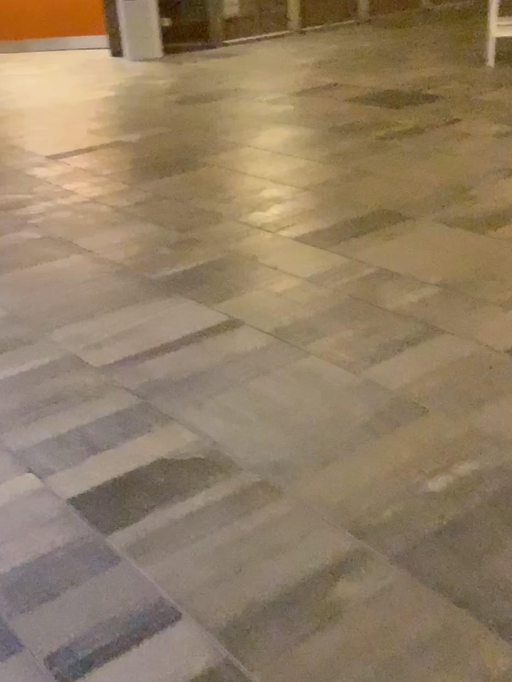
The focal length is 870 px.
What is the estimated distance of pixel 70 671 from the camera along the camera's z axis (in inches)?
68.6

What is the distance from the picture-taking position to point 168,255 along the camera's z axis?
409 cm

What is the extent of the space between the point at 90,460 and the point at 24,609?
62cm

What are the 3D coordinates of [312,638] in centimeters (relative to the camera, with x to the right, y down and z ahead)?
(12, 62, 180)

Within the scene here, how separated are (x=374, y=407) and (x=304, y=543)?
69 cm

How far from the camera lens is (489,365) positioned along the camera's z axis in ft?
9.38

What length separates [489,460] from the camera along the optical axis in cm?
235

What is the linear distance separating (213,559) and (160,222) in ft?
9.14

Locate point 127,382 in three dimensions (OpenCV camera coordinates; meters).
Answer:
(-0.43, 0.14, 2.92)

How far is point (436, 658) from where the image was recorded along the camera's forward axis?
172 cm

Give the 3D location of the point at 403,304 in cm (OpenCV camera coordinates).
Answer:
(57, -14, 337)

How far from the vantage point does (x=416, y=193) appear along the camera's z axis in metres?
4.76

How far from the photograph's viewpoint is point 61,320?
3.45 metres

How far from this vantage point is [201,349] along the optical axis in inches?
123

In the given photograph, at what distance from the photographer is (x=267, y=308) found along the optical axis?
3425 mm
